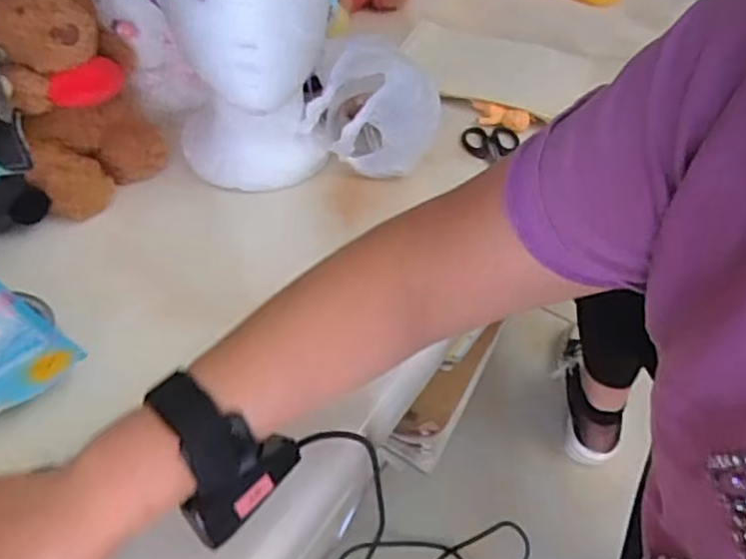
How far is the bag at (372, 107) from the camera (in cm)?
68.4
